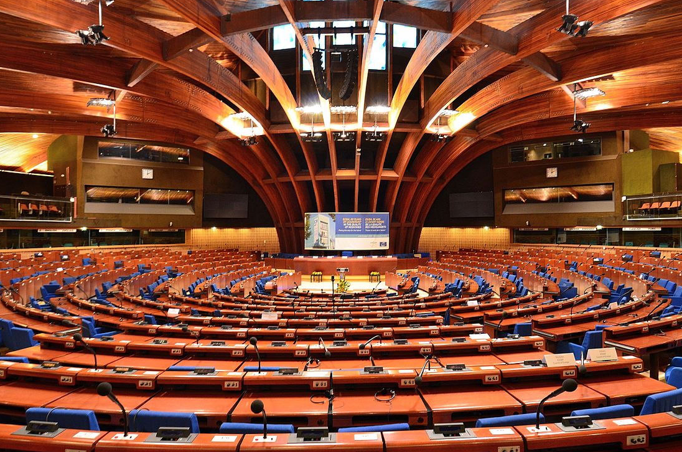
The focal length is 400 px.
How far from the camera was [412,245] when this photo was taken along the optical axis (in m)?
30.0

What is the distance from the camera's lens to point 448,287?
50.7ft

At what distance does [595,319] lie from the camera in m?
8.49

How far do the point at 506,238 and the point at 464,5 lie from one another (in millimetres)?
23568

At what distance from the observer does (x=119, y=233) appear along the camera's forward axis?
28780mm

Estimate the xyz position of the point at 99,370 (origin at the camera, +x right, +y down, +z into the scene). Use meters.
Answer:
(-2.88, 1.71, 4.77)

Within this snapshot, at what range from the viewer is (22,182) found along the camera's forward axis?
27697 mm

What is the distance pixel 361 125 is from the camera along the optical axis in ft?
61.0

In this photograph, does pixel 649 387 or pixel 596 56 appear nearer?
pixel 649 387

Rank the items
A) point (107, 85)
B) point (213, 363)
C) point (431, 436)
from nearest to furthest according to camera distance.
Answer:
point (431, 436) < point (213, 363) < point (107, 85)

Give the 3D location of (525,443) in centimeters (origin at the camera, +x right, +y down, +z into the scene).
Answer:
(133, 156, 291)

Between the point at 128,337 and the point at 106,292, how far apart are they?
25.6ft

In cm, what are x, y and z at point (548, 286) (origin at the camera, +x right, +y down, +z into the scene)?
(752, 220, 1458)

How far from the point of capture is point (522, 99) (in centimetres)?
1886

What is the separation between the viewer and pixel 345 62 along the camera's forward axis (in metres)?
12.0

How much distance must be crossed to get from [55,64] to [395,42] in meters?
15.8

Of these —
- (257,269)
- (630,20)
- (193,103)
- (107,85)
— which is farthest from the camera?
(257,269)

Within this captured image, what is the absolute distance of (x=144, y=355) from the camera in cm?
610

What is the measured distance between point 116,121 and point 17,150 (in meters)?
10.8

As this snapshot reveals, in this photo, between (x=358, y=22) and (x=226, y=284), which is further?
(x=226, y=284)

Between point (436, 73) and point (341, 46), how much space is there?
531 inches

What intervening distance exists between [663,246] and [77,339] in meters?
26.9

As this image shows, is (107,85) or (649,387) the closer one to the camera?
(649,387)
